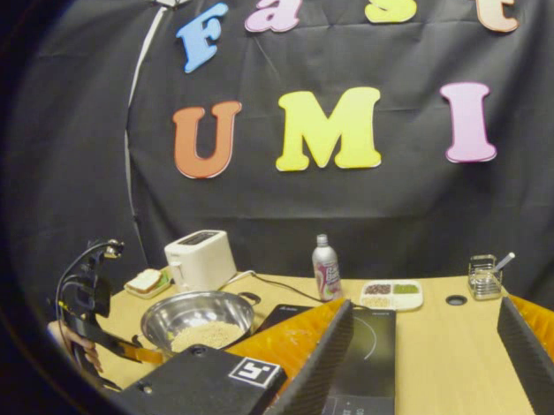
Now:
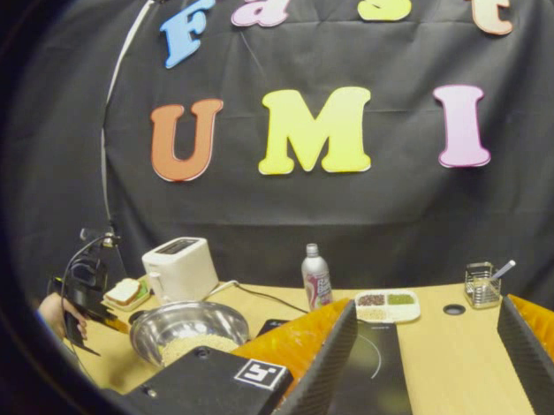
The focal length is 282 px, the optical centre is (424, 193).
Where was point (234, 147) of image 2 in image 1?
[253, 145]
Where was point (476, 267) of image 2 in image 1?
[480, 260]
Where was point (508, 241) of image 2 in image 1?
[517, 235]
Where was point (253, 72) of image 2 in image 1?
[268, 75]
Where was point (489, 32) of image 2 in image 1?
[495, 29]
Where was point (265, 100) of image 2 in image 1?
[281, 101]
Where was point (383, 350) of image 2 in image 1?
[382, 336]
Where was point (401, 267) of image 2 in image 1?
[411, 259]
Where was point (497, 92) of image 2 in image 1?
[503, 88]
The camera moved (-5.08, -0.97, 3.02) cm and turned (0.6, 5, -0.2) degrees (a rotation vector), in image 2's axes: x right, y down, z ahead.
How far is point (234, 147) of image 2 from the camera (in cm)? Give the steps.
In image 1: (253, 145)
Lens distortion: too large to triangulate
Depth ~ 74.4 cm
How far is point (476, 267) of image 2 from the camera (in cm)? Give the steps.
In image 1: (480, 260)
Lens distortion: too large to triangulate
Depth ~ 69.5 cm
